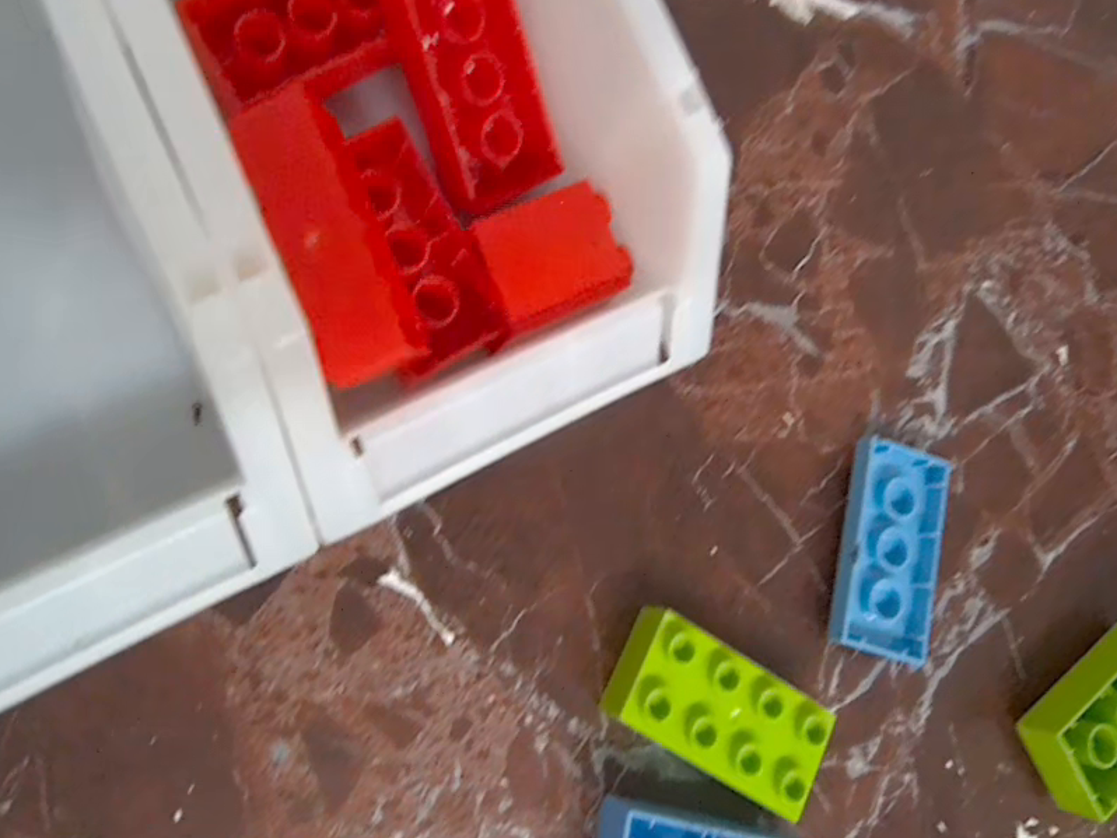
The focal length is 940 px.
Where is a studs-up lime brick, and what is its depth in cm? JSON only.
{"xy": [693, 694], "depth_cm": 27.2}
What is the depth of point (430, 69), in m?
0.251
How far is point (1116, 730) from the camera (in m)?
0.319
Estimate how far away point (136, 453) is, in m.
0.247
